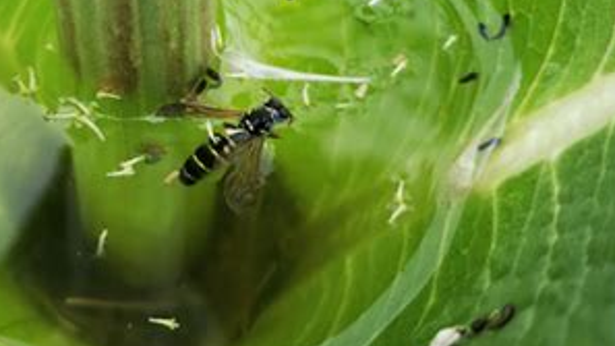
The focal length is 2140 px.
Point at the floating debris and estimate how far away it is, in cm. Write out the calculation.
Pixel: (282, 73)
Endpoints: (224, 63), (367, 83)
Size in pixels = √((367 - 224)² + (83 - 63)²) = 144 px
Real size ≈ 1.2 cm
Distance = focal length × real size / size in pixels = 2140 × 1.2 / 144 = 17.8 cm
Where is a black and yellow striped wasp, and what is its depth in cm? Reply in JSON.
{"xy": [232, 148], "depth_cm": 17.1}
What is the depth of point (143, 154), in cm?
16.8
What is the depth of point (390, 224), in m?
0.18
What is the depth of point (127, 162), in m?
0.17
